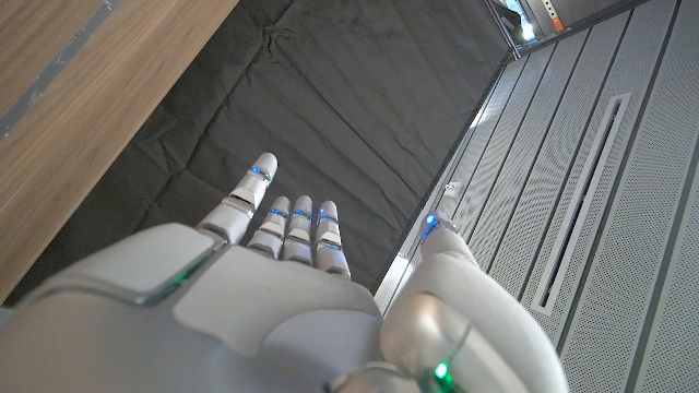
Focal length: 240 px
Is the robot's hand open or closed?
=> The hand is open, with its fingers extended.
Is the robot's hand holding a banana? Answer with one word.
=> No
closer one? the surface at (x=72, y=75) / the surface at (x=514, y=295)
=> surface at (x=72, y=75)
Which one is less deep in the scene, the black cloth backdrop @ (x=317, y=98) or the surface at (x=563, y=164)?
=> black cloth backdrop @ (x=317, y=98)
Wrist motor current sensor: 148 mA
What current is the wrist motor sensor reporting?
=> 148 mA
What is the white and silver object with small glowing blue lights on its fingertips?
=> It is a robotic hand.
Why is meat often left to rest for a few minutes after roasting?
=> Resting helps the meat keep its juices when it is cut.
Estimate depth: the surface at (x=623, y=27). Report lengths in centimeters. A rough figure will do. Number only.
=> 154
